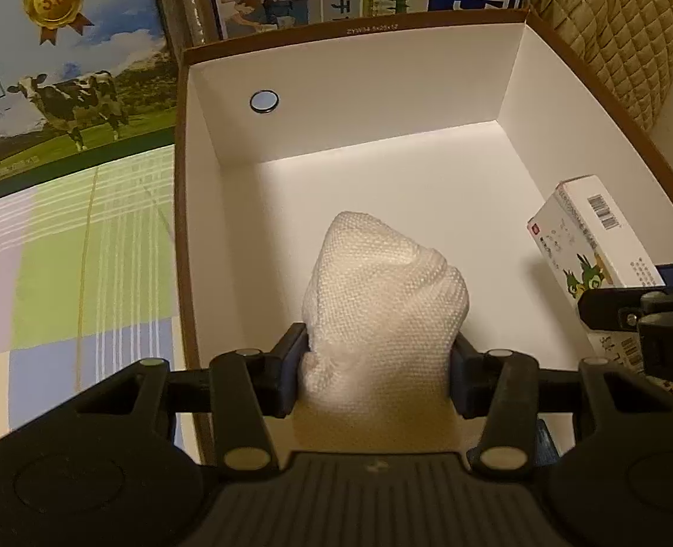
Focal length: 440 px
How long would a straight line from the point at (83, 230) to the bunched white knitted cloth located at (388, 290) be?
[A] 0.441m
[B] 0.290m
[B] 0.290m
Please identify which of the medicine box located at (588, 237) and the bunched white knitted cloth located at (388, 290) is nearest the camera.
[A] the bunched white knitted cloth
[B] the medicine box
[A] the bunched white knitted cloth
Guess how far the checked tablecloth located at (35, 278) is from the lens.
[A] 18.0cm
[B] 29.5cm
[B] 29.5cm
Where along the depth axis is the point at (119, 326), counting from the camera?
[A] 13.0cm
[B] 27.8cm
[B] 27.8cm
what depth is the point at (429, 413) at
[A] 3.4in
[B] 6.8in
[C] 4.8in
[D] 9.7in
[C] 4.8in
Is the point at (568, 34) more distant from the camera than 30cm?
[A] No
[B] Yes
[B] Yes
